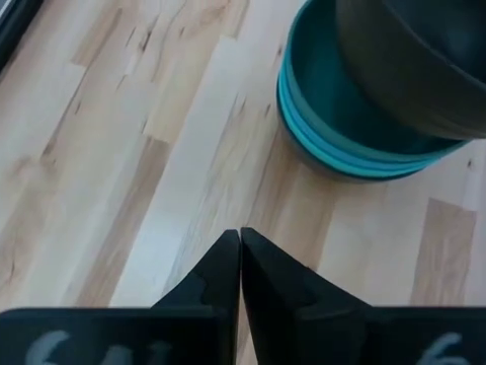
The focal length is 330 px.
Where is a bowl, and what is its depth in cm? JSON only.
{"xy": [371, 148], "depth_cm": 21.5}
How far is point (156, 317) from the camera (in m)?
0.03
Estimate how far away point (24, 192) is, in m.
0.34
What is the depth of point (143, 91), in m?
0.37
